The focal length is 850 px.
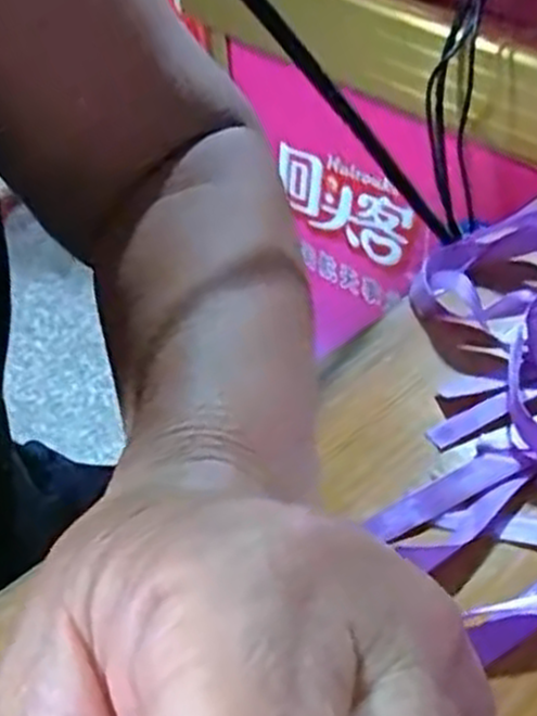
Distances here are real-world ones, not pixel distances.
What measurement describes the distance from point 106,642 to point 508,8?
23.76 inches

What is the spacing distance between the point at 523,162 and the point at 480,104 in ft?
0.167

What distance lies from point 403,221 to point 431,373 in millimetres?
460

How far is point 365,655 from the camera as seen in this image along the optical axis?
0.327 ft

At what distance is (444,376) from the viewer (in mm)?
286

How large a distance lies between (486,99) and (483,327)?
348 mm

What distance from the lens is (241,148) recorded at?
1.032 feet

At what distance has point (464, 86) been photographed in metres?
0.588

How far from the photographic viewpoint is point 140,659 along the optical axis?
3.94 inches

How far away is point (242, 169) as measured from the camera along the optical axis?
1.011 ft

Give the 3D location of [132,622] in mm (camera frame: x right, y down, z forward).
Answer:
(-17, 33, 106)

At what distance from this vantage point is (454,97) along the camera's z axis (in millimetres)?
597

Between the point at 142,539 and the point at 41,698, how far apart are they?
26 mm

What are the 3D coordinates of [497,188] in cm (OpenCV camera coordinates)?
(16.1, -11.7, 60.1)

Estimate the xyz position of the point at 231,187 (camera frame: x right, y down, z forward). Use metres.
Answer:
(-0.011, -0.056, 0.298)

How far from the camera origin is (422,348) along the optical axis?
29.9cm

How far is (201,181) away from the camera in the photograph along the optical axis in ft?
0.949
